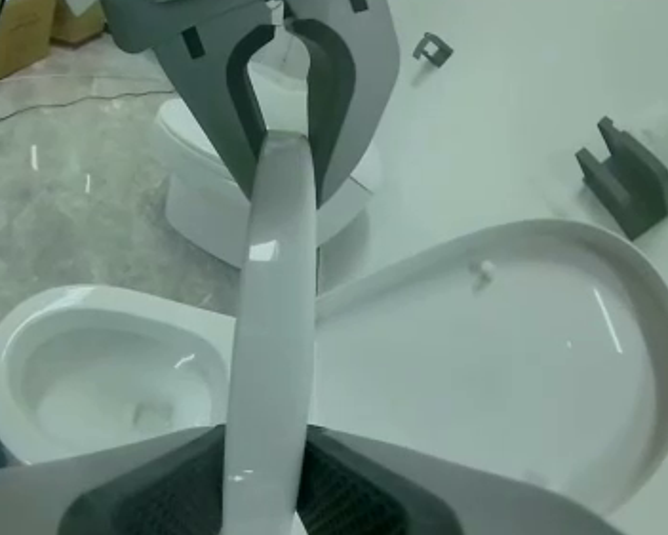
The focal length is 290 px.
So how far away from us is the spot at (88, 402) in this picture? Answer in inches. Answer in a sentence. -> The depth of the spot at (88, 402) is 15.8 in.
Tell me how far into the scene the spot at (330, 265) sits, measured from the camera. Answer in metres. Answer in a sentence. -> The distance from the camera to the spot at (330, 265) is 1.259 m.
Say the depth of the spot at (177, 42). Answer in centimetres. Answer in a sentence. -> Along the camera's viewing axis, the spot at (177, 42) is 8.3 cm out.
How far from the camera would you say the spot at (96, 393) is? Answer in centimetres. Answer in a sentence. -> The distance between the lens and the spot at (96, 393) is 42.5 cm.
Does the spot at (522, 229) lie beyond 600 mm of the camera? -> no
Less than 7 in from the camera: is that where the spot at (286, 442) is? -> yes
